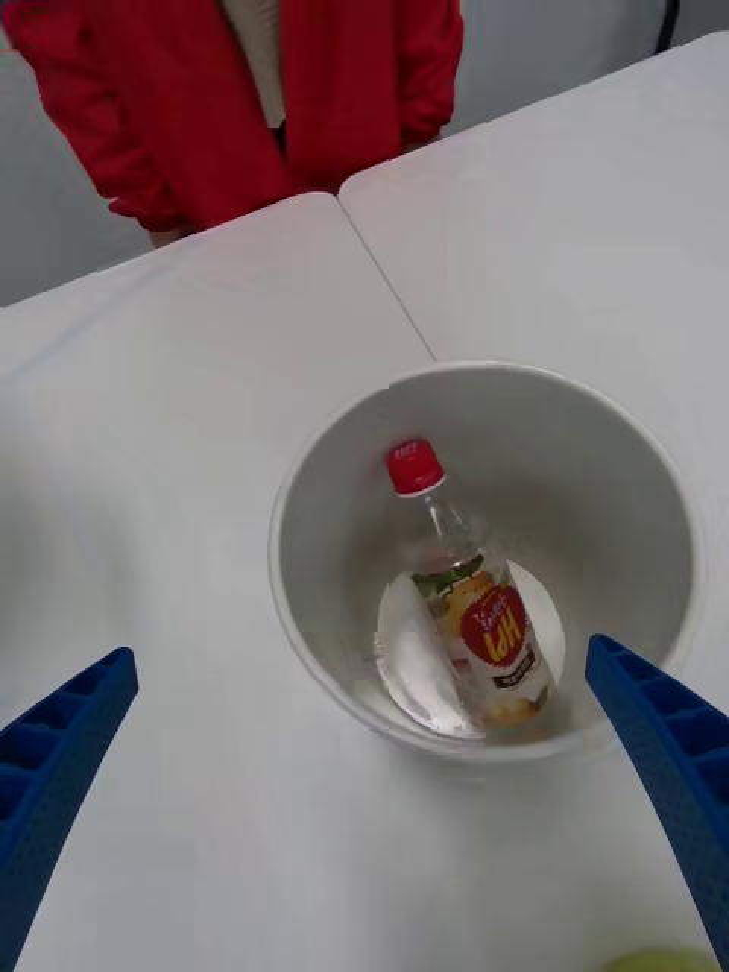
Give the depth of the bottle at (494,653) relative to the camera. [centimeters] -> 37.7 centimeters
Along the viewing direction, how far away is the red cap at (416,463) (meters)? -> 0.365 meters
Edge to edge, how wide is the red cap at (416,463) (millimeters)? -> 31 millimeters
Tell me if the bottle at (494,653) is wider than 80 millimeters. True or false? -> False
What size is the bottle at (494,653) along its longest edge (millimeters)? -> 205 millimeters
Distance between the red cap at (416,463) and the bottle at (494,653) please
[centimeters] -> 13.0 centimeters
